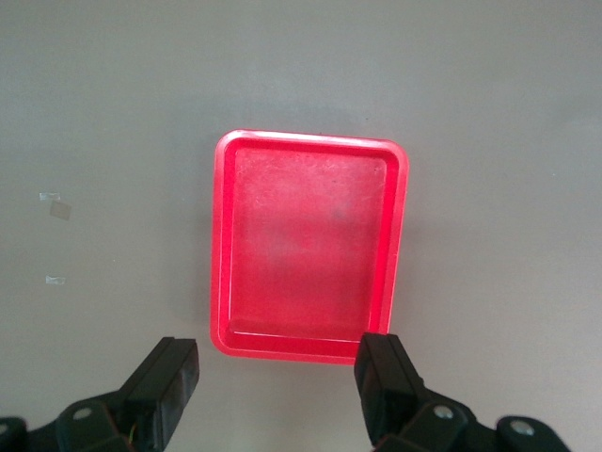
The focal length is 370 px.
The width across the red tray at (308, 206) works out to 261 millimetres.
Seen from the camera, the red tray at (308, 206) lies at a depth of 532 millimetres.
